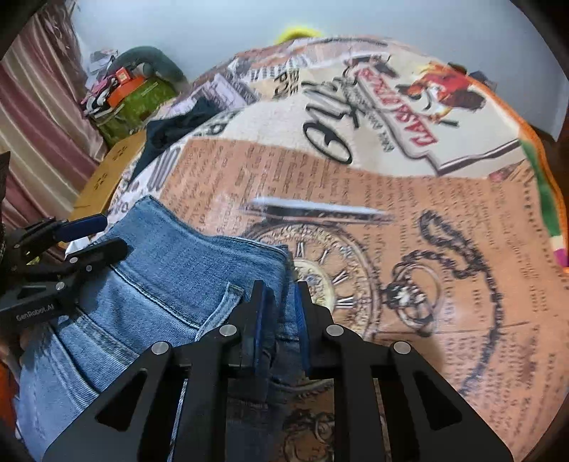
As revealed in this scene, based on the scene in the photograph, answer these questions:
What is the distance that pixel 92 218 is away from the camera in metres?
0.16

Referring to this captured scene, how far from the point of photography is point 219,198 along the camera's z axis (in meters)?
0.19

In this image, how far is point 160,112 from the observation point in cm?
78.0

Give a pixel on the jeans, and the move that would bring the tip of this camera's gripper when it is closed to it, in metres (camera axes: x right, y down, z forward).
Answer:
(170, 280), offset (-0.076, -0.005, 0.008)

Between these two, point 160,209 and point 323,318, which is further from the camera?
point 160,209

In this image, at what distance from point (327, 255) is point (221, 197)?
108mm

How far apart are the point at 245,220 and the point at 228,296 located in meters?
0.07

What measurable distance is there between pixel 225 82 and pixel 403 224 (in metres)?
0.55

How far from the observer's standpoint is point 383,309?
13.4 cm

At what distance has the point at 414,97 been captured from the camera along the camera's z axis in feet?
0.80

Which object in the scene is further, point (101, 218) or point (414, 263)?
point (101, 218)

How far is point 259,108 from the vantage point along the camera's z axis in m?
0.24

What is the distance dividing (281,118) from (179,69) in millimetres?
1551

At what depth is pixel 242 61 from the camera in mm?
458

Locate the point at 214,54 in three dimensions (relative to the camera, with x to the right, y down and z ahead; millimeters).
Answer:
(-426, -1201, 1038)

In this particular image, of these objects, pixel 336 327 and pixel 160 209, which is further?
pixel 160 209

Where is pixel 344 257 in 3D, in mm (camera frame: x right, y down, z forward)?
(51, 17, 164)

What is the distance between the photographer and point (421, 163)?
189 mm
